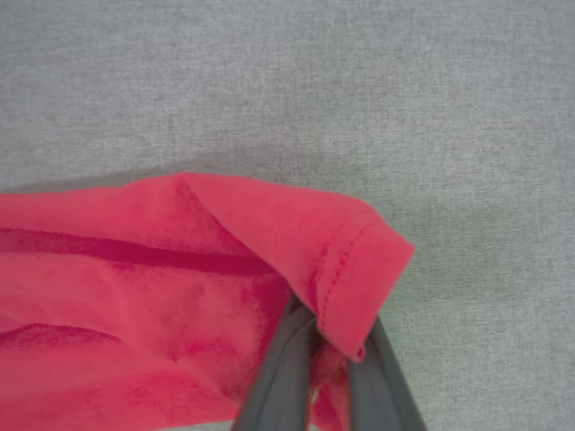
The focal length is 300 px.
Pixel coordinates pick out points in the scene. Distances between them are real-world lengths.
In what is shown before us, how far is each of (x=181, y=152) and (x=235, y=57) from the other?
5.3 cm

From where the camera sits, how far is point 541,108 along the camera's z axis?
136 mm

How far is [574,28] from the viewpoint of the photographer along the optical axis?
138mm

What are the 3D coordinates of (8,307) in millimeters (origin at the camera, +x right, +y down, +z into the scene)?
(-124, 41, 141)

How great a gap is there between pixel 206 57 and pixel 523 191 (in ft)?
0.56

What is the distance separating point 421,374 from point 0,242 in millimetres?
207

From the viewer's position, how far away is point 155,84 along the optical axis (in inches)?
5.90

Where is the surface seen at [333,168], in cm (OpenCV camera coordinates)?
(2.2, -2.2, 14.0)

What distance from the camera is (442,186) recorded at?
0.14 metres

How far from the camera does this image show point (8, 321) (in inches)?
5.64

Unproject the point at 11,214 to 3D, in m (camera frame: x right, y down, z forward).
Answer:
(-0.122, -0.001, 0.141)

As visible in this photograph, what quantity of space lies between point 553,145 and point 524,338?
9.8 cm

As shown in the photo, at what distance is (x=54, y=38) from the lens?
15.7cm

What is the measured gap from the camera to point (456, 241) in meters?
0.13

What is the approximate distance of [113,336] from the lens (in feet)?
0.46

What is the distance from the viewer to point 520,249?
13.2 centimetres

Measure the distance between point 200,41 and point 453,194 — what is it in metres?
0.14

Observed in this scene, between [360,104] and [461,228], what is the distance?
3.06 inches
